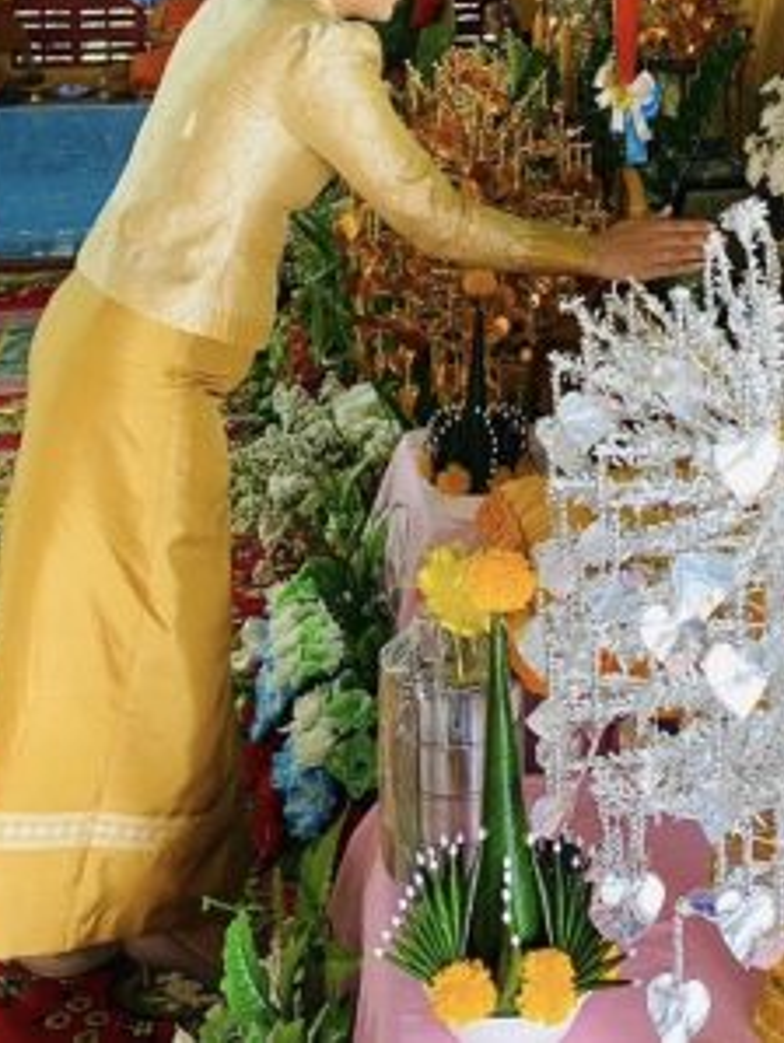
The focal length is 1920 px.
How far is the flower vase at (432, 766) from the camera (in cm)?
152.0
